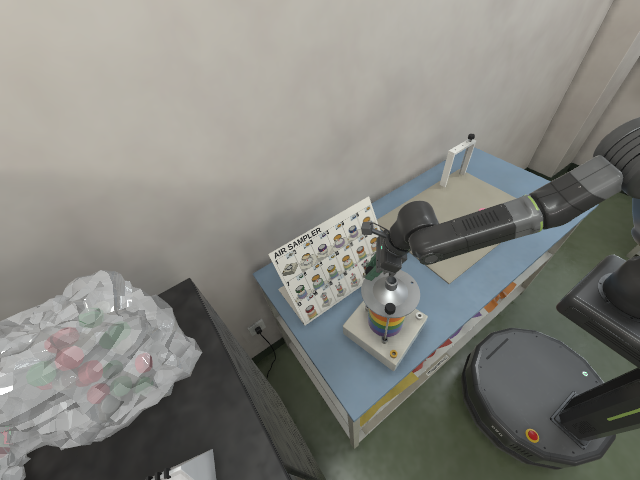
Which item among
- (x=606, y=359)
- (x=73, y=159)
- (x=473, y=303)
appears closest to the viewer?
(x=73, y=159)

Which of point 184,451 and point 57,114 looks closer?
point 184,451

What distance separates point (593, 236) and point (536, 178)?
1148 mm

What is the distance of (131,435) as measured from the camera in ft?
1.691

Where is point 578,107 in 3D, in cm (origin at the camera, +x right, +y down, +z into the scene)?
(181.1, -92.8, 205.9)

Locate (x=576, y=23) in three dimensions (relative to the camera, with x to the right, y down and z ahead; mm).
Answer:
(1396, -1179, 1600)

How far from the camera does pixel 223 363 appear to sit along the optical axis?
1.916 ft

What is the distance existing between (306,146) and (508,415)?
4.507 feet

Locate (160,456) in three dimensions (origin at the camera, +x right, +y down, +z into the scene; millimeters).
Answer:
(-266, 362, 491)

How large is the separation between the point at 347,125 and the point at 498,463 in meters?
1.617

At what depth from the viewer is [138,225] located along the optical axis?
831mm

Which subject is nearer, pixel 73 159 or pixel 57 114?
pixel 57 114

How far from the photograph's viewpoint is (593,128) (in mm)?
2301

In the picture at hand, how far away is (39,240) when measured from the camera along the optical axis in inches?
27.93

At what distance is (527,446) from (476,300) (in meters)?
0.673

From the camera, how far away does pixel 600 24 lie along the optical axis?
1.775 meters

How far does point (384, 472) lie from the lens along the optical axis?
1.348 metres

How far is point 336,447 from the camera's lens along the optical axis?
1427mm

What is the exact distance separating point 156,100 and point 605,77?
2.602 m

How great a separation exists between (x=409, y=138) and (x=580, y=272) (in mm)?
1579

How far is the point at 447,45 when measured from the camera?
3.697 ft

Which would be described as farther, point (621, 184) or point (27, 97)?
point (27, 97)

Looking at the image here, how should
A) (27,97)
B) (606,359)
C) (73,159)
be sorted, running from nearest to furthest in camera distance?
(27,97)
(73,159)
(606,359)
